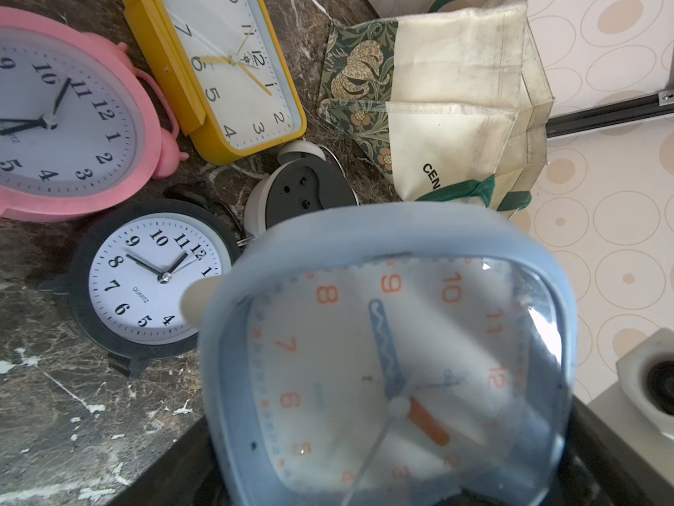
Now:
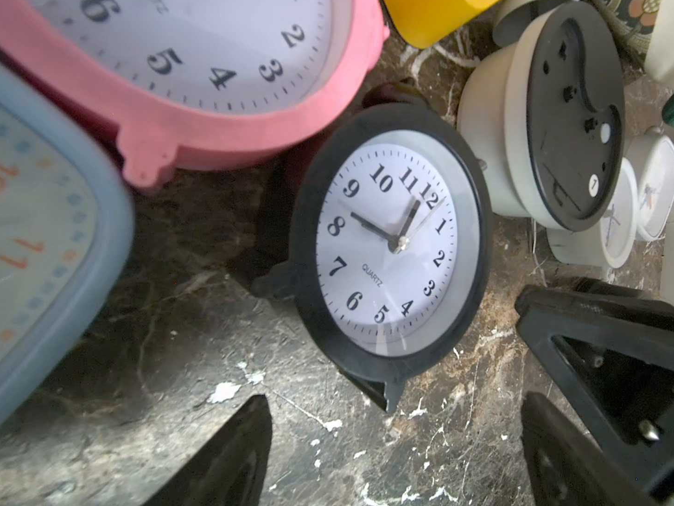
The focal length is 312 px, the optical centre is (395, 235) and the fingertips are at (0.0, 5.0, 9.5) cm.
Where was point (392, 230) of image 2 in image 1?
[163, 269]
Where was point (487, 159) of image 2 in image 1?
[254, 235]
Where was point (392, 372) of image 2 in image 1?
[138, 352]
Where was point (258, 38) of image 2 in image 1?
[78, 158]
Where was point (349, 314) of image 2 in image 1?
[116, 317]
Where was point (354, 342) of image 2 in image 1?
[113, 332]
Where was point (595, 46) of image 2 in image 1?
[327, 181]
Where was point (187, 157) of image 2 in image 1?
[10, 214]
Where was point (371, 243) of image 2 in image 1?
[143, 275]
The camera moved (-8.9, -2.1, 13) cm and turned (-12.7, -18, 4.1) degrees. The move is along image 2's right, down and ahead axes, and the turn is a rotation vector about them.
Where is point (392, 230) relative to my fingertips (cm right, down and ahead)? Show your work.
In image 1: (163, 269)
Lens distortion: small
With the camera's turn undone = (163, 269) rotated by (12.7, 18, -4.1) degrees = (291, 210)
Disparity in x = 291 - 392 = -101 px
Pixels from centre = 291 - 395 = -104 px
Depth = (focal length * move right - pixels from centre * move ahead) / disparity = (312 * (-8.9) - (-104) * 13) / (-101) = (-2776.8 - (-1352)) / (-101) = -1424.8 / (-101) = 14.1 cm
Right of the camera = (x - centre x) * depth / focal length = (392 - 395) * 14.1 / 312 = -0.1 cm
Down from the camera = (y - centre y) * depth / focal length = (230 - 235) * 14.1 / 312 = -0.2 cm
Offset = (right, down, depth) - fingertips = (-0.1, -0.2, 14.1) - (0.0, 5.0, 9.5) = (-0.1, -5.2, 4.6) cm
Is that point where the fingertips would close? no
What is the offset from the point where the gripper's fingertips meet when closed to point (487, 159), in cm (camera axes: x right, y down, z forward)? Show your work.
In image 1: (254, 235)
Lens distortion: small
With the camera's turn undone = (254, 235) rotated by (12.7, 18, -4.1) degrees = (357, 173)
Disparity in x = 357 - 487 = -130 px
Pixels from centre = 357 - 395 = -38 px
Depth = (focal length * move right - pixels from centre * move ahead) / disparity = (312 * (-8.9) - (-38) * 13) / (-130) = (-2776.8 - (-494)) / (-130) = -2282.8 / (-130) = 17.6 cm
Right of the camera: about 5.2 cm
Down from the camera: about -4.0 cm
Offset = (right, down, depth) - fingertips = (5.2, -4.0, 17.6) - (0.0, 5.0, 9.5) = (5.2, -9.0, 8.1) cm
Is that point where the fingertips would close? no
